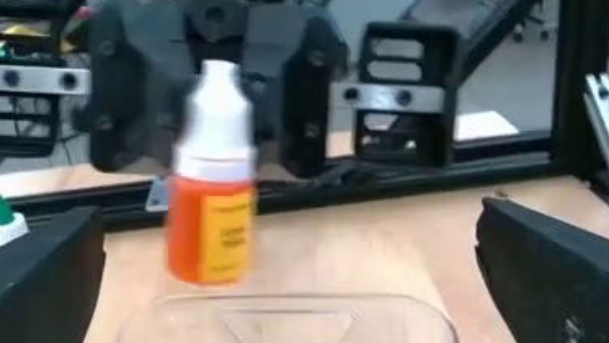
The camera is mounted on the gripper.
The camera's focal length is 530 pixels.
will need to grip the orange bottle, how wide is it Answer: Approximately 1.7cm.
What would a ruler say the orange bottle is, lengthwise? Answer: Approximately 4.6cm.
